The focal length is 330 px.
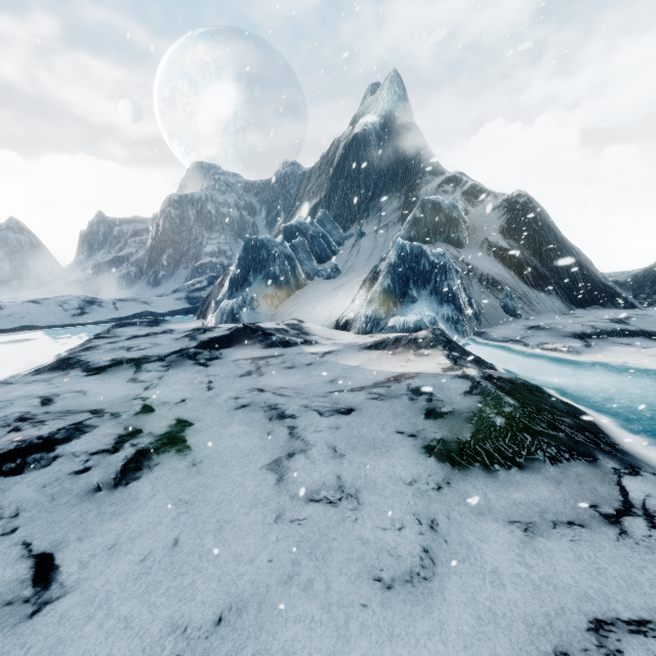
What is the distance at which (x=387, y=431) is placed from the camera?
7.17 metres

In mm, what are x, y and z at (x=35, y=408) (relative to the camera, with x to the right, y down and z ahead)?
(-8085, 2223, 9062)

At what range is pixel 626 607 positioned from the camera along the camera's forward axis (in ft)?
11.1

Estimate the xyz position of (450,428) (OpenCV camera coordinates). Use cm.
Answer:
(256, 211, 686)

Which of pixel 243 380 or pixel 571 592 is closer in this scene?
pixel 571 592

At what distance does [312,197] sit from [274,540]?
146 ft

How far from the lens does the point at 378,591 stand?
12.1 ft

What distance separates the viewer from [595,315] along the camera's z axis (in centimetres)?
2208

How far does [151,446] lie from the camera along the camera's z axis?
6.82 meters

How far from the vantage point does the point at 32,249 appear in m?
79.9

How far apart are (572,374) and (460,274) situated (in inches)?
444

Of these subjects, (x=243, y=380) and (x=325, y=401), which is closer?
(x=325, y=401)

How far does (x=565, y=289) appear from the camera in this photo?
25812 millimetres

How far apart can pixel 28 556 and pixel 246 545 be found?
9.01 feet

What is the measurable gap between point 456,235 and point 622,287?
2224 centimetres

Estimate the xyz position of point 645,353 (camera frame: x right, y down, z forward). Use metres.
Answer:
(13.18, 1.04, 13.62)

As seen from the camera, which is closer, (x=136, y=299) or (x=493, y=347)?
(x=493, y=347)

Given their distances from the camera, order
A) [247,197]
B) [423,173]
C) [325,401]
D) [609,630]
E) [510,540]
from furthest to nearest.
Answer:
[247,197]
[423,173]
[325,401]
[510,540]
[609,630]

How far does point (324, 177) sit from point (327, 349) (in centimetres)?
3635

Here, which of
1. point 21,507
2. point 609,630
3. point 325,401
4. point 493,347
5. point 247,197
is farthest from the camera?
point 247,197

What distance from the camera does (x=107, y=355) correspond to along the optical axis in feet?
47.5

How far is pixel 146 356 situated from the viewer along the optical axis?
1378cm

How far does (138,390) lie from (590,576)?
1141 centimetres
